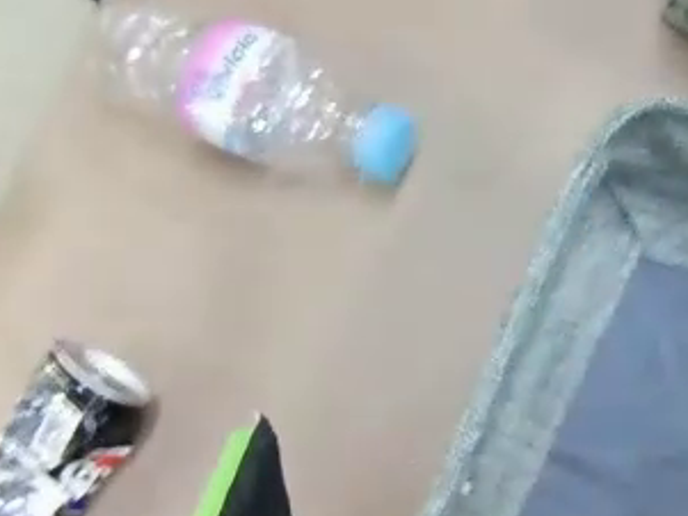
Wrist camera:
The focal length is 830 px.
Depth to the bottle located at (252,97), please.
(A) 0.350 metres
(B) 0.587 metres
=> A
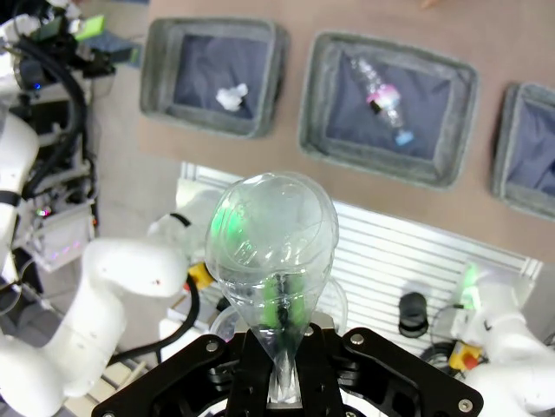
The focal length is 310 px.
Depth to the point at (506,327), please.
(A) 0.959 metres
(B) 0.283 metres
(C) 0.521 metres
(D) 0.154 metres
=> C
